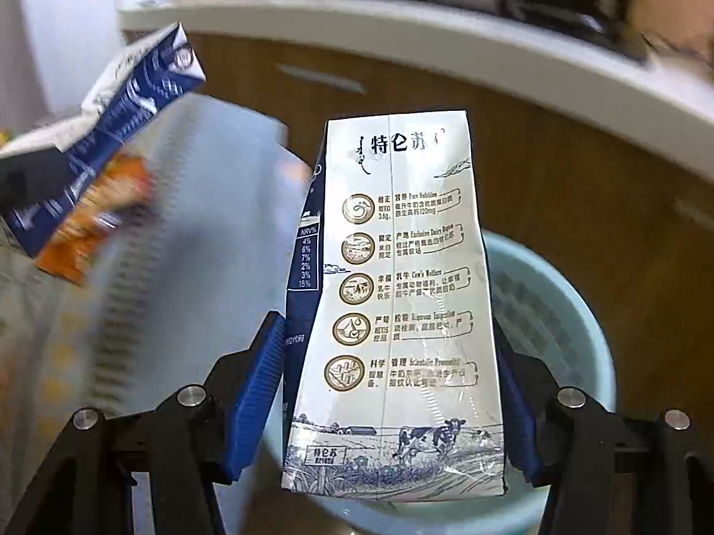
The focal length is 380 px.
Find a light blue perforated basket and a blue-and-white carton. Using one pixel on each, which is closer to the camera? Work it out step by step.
Light blue perforated basket: pixel (546, 320), depth ≈ 32.5 cm
Blue-and-white carton: pixel (393, 413), depth ≈ 8.9 cm
Comparison: 8.9 < 32.5
Answer: blue-and-white carton
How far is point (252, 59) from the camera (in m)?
0.53
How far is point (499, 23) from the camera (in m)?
0.34
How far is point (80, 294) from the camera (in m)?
0.21
